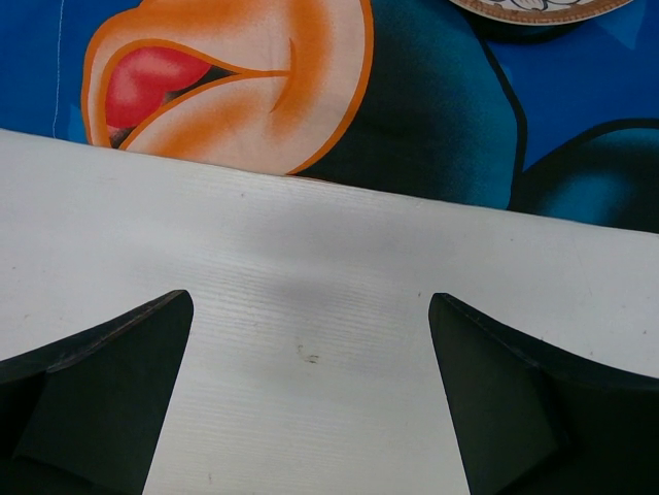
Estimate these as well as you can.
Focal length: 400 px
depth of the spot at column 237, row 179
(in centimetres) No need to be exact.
~26 centimetres.

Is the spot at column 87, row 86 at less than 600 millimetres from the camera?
Yes.

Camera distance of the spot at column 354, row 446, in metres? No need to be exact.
~0.29 metres.

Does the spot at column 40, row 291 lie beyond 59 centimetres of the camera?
No.

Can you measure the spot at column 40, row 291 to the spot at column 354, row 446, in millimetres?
~241 millimetres.

